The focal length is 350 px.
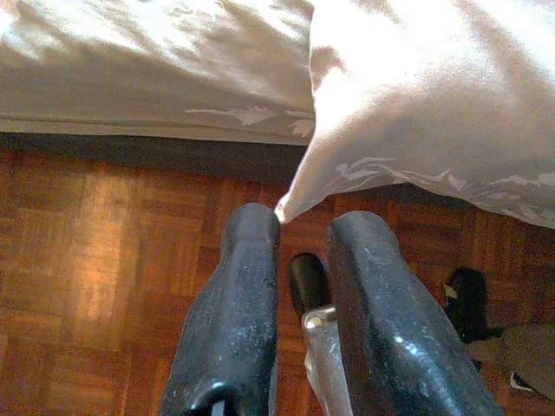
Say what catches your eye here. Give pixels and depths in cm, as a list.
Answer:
- wooden floor (88, 261): 69.7 cm

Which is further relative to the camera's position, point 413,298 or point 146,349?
point 146,349

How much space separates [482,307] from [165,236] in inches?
25.20

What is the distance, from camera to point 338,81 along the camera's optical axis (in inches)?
8.22

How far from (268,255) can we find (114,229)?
706mm

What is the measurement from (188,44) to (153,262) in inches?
20.14

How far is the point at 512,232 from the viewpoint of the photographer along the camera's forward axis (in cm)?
68.2

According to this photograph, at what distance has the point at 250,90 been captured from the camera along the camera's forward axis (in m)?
0.297

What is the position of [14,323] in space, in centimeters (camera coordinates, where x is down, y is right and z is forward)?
(23.3, -53.7, 69.9)

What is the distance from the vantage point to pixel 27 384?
2.300 feet

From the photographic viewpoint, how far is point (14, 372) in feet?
2.298

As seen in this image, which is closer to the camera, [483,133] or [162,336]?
[483,133]

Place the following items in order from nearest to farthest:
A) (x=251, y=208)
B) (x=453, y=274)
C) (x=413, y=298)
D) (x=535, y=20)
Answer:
(x=413, y=298)
(x=251, y=208)
(x=535, y=20)
(x=453, y=274)

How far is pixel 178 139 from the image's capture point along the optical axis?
1.405ft

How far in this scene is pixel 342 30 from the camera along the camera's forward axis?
0.210 m

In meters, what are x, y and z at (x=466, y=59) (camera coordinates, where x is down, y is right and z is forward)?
(-0.073, 0.091, 0.169)

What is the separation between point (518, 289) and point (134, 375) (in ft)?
2.557

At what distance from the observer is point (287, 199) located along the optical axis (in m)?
0.298
